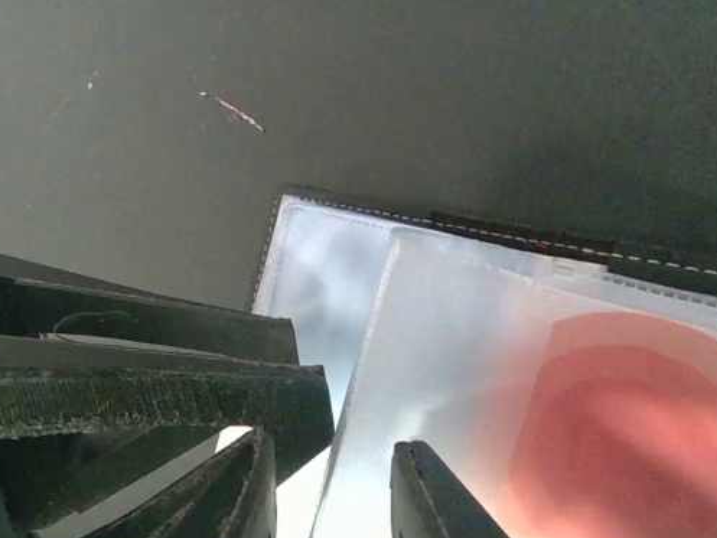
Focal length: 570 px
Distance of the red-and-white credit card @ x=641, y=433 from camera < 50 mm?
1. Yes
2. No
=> 2
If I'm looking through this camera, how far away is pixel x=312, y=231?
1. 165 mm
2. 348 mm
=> 1
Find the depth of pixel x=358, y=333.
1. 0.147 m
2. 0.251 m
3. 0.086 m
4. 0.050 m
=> 1
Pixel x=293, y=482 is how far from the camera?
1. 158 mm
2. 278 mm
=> 1
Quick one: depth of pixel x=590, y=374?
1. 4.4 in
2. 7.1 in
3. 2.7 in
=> 1
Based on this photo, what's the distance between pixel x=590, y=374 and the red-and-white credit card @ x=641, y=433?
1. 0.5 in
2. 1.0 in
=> 1
